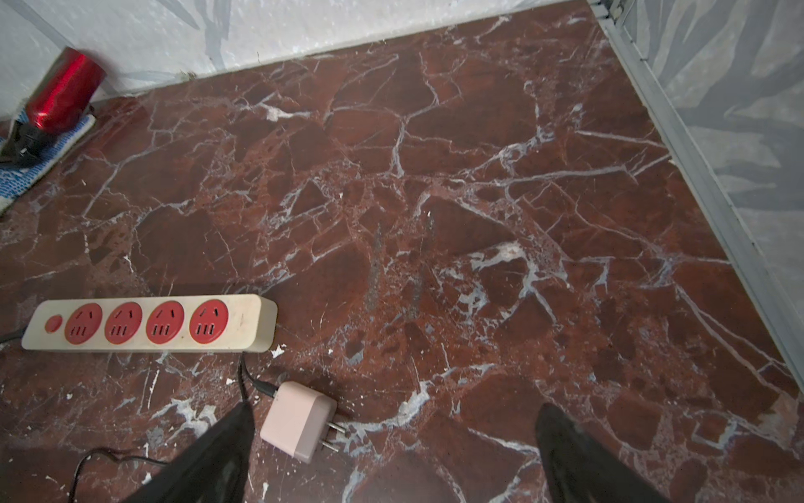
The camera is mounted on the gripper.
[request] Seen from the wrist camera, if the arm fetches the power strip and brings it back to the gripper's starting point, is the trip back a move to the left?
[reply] no
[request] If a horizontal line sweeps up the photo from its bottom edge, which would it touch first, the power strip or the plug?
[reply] the plug
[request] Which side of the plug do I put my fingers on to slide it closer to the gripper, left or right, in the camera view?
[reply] left
